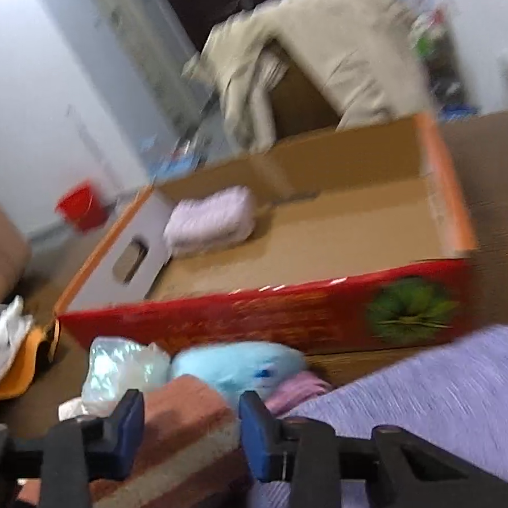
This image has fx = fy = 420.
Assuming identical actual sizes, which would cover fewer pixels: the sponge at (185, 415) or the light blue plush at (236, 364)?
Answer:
The light blue plush.
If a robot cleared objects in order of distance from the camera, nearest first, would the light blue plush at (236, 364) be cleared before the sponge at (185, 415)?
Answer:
No.
